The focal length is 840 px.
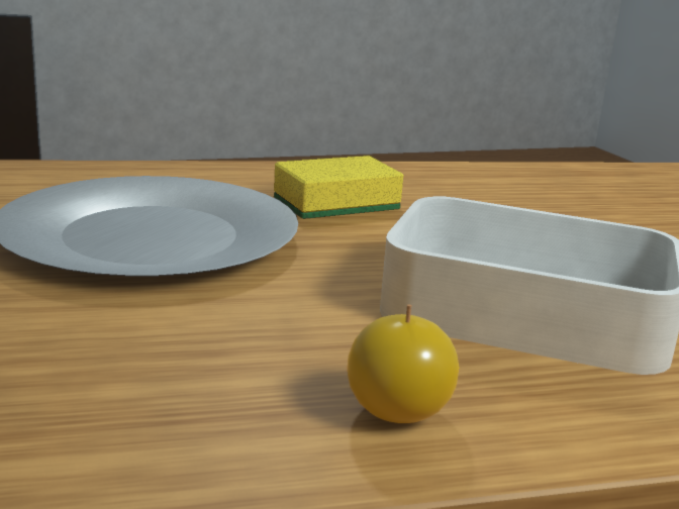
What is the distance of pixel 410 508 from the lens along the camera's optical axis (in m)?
0.410

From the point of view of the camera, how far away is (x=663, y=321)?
1.764ft

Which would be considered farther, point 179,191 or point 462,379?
point 179,191

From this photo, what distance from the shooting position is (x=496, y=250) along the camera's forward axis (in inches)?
27.38

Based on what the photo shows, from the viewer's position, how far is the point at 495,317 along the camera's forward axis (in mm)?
568

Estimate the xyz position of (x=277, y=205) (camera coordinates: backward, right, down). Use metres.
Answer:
(-0.778, -0.058, -0.045)

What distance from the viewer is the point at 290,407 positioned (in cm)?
48.7

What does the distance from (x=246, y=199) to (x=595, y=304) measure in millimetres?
371

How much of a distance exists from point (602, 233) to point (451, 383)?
0.266 meters

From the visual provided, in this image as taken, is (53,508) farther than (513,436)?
No

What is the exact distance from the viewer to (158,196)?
80.6cm

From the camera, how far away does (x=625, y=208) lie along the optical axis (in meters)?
0.902

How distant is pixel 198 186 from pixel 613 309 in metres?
0.437

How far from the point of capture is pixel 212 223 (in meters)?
0.758

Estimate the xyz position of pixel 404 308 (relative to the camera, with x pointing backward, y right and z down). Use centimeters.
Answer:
(-58.8, 4.6, 3.8)

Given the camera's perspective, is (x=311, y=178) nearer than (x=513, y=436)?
No

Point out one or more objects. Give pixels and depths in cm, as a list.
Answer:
- sponge (337, 186): 80.2 cm
- plate (143, 225): 74.2 cm
- bin (537, 297): 55.4 cm

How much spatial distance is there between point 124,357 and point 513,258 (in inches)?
12.96
